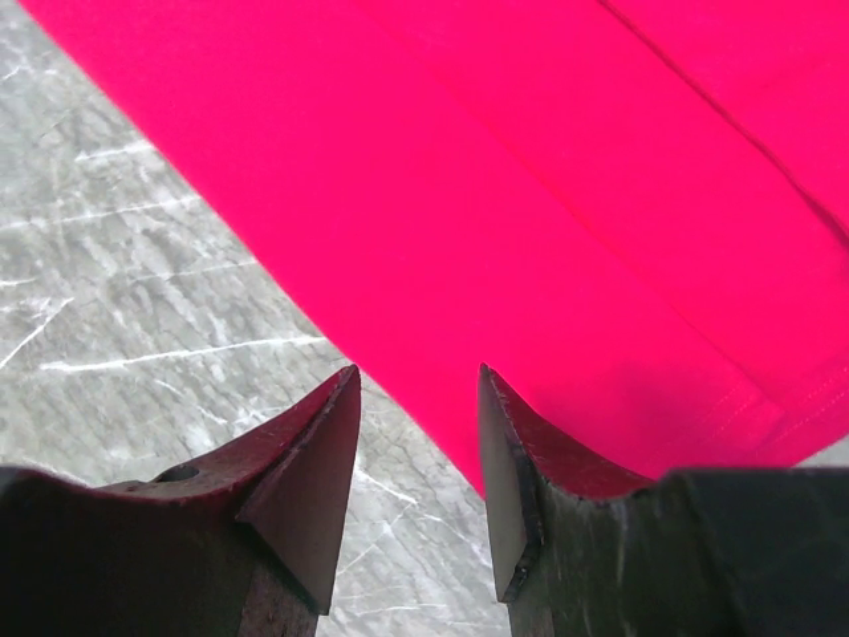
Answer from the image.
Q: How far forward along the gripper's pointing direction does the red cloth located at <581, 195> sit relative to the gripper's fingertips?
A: 8.9 cm in the pointing direction.
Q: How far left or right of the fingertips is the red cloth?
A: It's 6.3 cm right.
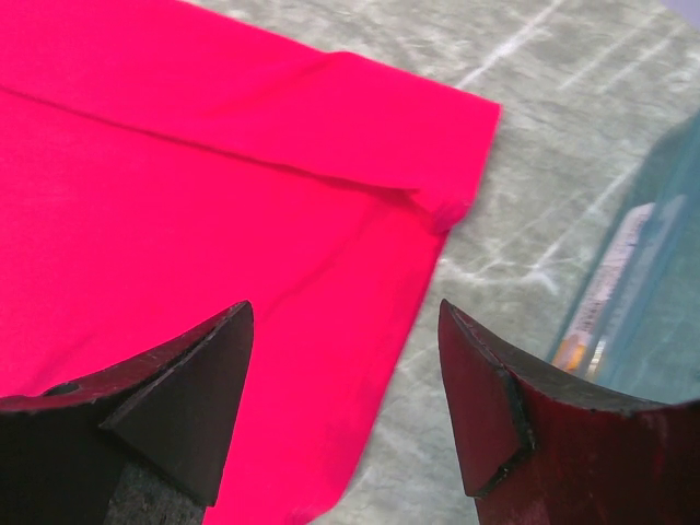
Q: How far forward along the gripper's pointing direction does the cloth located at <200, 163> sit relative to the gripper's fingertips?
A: 12.4 cm in the pointing direction.
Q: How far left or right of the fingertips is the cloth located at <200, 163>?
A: It's 8.9 cm left.
